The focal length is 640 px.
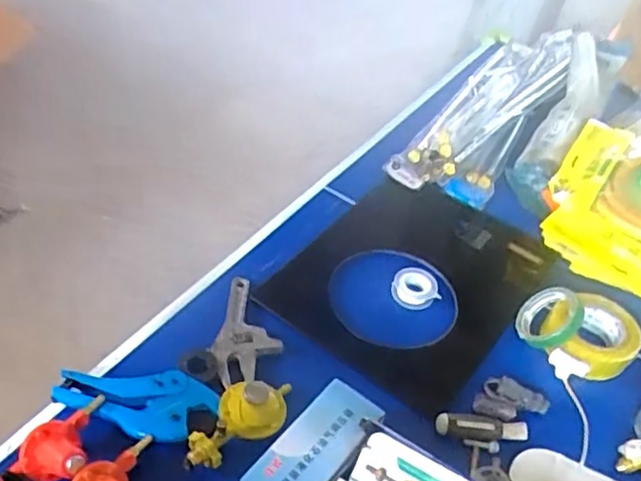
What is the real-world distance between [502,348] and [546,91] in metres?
0.71

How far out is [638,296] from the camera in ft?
3.44

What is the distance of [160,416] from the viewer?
78.8 cm

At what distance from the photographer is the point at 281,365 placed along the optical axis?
0.89 metres

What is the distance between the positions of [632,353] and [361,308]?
392 mm

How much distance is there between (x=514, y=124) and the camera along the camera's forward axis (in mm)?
1372

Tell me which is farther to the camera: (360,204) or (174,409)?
(360,204)

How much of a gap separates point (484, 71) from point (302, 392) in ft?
3.21

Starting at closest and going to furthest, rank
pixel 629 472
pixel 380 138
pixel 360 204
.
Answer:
pixel 629 472, pixel 360 204, pixel 380 138

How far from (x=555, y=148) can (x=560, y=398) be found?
1.740 ft

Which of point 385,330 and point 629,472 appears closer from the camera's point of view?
point 629,472

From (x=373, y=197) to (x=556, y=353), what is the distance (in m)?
0.44

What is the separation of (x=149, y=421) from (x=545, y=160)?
872 millimetres

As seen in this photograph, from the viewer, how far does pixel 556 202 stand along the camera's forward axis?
44.07 inches

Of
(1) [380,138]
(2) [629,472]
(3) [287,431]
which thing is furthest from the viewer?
(1) [380,138]

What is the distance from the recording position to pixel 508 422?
857 millimetres

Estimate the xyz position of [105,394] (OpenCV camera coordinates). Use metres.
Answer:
(-0.277, 0.198, 0.788)

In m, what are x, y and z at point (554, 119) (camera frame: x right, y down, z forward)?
(0.441, -0.222, 1.309)

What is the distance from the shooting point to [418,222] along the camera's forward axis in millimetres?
1241

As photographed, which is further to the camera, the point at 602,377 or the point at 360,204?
the point at 360,204

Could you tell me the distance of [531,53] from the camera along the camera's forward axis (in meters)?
1.64

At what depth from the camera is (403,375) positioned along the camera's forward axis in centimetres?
133.4

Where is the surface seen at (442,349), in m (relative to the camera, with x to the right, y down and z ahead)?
(0.245, 0.225, 1.305)
